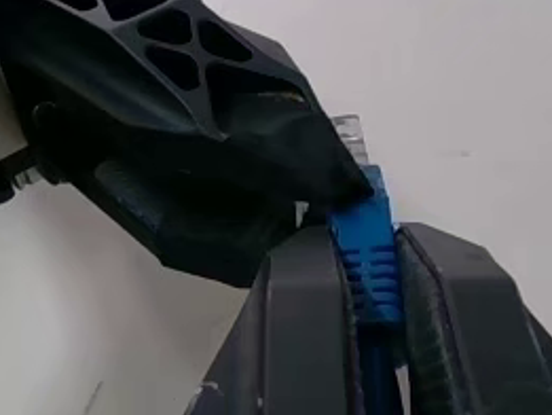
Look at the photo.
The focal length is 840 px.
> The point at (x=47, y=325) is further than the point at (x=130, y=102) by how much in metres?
0.13 m.
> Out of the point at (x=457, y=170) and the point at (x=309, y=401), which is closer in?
The point at (x=309, y=401).
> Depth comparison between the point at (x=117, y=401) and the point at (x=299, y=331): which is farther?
The point at (x=117, y=401).
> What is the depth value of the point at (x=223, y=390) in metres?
0.07 m.
